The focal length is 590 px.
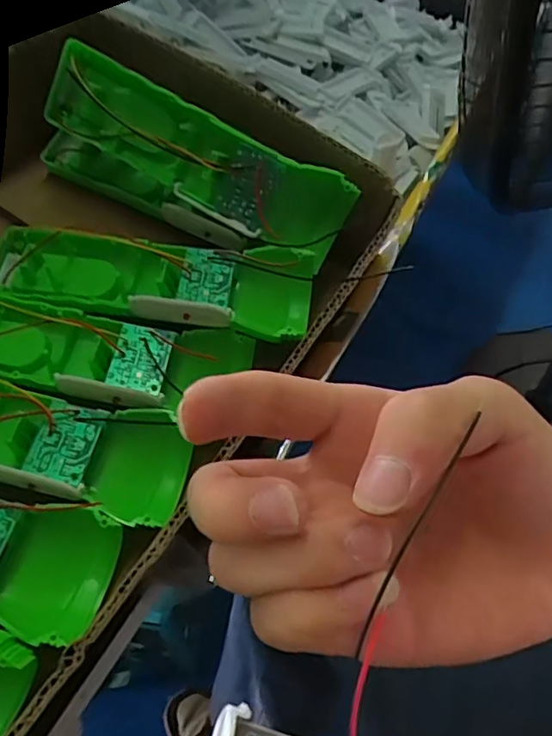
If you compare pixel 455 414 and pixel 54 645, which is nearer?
pixel 455 414

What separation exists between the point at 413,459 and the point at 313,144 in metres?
0.216

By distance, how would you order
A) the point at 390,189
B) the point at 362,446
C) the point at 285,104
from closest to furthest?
the point at 362,446 < the point at 390,189 < the point at 285,104

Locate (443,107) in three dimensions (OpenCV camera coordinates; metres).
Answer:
(0.124, -0.194, 0.439)

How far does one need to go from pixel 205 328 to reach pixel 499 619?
7.06 inches

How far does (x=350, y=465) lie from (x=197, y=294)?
135mm

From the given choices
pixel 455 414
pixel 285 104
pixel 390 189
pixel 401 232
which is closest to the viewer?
pixel 455 414

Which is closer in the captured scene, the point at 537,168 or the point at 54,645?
the point at 54,645

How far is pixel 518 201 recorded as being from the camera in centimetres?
88.9

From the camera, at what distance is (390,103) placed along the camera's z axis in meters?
0.444

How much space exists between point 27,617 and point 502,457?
18.4cm

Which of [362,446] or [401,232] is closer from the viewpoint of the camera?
[362,446]

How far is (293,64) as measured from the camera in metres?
0.433

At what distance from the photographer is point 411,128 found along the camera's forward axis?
16.65 inches

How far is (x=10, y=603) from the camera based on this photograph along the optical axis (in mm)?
228

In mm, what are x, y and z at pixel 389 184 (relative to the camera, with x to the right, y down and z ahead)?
(57, -93, 299)

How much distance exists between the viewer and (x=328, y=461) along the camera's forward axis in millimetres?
183

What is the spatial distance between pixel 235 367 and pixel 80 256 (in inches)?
4.03

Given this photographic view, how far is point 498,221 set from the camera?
963mm

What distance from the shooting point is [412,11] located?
51.6 cm

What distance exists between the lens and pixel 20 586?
23.6 cm

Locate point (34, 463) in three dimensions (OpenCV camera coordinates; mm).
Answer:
(-101, 40, 247)

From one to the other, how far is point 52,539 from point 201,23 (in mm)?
364
